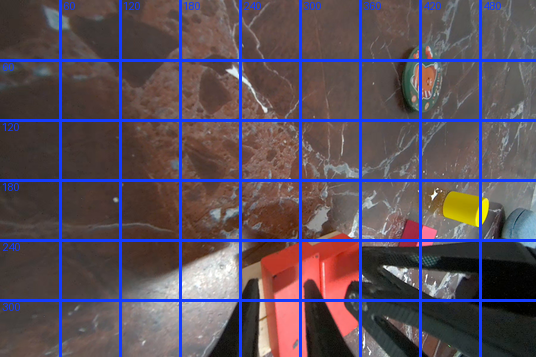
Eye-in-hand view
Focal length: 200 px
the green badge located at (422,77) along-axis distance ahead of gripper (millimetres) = 114
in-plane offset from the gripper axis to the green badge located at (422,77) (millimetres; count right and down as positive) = [112, -83]
